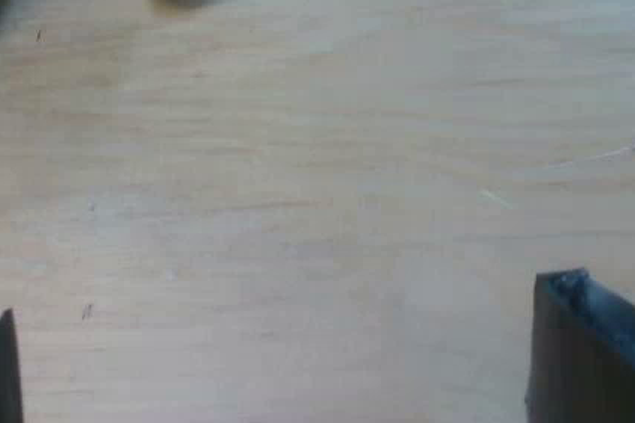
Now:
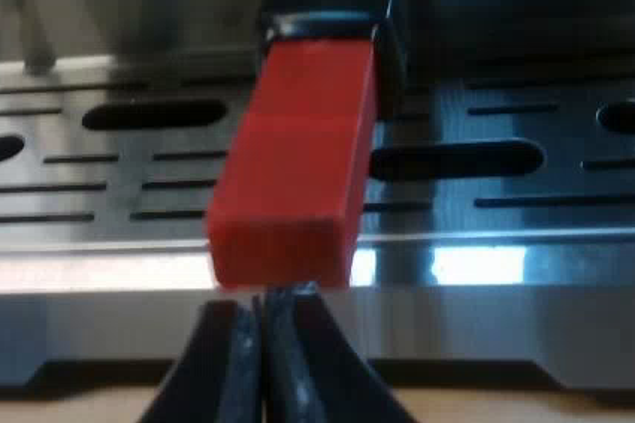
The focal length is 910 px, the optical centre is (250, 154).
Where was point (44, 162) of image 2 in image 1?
out of view
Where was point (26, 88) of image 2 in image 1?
out of view
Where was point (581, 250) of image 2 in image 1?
out of view
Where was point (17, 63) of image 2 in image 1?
out of view
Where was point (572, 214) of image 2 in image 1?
out of view
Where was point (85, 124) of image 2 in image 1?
out of view
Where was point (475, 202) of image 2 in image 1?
out of view
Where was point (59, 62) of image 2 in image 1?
out of view
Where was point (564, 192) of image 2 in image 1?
out of view
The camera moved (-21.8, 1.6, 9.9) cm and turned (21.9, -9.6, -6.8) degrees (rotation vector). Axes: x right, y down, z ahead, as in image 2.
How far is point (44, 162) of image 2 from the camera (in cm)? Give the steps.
Match in image 1: out of view, so can't triangulate
Estimated depth: about 33.2 cm
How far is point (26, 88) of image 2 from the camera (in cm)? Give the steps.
Match in image 1: out of view, so can't triangulate
Estimated depth: about 37.6 cm
